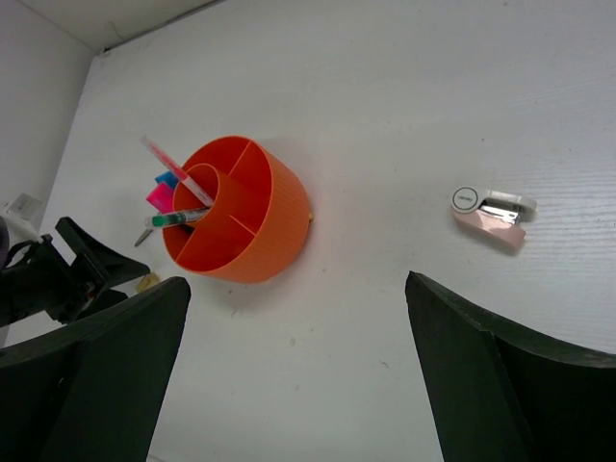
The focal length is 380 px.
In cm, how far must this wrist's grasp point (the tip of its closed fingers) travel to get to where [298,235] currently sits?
24.7

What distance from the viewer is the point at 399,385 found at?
0.338m

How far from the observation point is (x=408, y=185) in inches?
15.20

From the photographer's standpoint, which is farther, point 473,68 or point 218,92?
point 218,92

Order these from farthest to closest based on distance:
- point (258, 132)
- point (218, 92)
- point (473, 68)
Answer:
point (218, 92) > point (258, 132) > point (473, 68)

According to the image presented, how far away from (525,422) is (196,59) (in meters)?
0.699

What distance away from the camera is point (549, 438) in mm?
63

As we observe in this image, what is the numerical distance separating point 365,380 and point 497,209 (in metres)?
0.194

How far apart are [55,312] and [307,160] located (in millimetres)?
344

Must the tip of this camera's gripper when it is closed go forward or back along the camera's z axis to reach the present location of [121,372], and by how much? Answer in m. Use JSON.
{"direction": "back", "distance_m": 0.052}

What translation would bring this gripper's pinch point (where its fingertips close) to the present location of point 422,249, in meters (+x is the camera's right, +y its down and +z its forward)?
(0.112, -0.004, 0.212)

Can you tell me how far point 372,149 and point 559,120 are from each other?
6.91 inches

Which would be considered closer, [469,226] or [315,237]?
[469,226]

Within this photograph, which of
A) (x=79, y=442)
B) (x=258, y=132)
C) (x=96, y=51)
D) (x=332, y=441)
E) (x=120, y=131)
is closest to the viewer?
(x=79, y=442)

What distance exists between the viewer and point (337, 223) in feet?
1.363

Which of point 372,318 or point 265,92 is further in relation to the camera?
point 265,92

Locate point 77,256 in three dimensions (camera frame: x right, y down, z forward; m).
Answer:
(-0.272, 0.027, 0.441)

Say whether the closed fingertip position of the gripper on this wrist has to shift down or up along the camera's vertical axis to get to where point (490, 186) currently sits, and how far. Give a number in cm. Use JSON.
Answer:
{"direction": "up", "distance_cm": 6.3}

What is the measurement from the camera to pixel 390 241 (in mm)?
380

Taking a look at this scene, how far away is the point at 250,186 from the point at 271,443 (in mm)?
266

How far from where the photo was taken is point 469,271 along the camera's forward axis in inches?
13.19

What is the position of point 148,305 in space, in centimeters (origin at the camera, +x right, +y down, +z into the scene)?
(-4.8, 2.2, 11.3)

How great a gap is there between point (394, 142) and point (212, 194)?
201 millimetres

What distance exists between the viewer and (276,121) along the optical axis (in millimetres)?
504

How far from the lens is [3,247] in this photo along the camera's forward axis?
13.68 inches

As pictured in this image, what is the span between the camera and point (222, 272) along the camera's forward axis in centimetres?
36.5

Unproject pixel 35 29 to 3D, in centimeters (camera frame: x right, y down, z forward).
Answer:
(-57.1, -42.5, 78.3)
